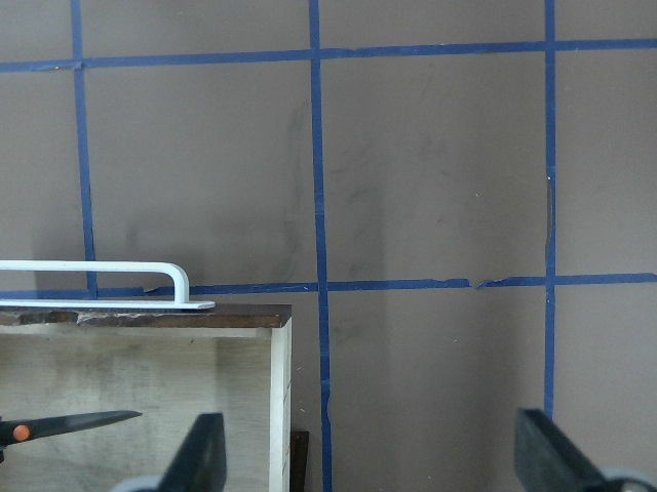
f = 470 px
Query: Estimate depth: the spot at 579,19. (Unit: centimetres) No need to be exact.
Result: It's 47 cm away.
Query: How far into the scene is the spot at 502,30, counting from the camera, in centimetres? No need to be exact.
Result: Depth: 48 cm.
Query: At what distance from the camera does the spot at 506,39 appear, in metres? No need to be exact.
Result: Looks like 0.48 m.
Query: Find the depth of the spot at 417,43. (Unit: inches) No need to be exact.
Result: Approximately 19 in.
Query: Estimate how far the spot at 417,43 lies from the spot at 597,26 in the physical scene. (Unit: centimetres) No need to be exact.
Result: I'd say 18 cm.
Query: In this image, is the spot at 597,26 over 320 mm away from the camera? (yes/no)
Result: yes
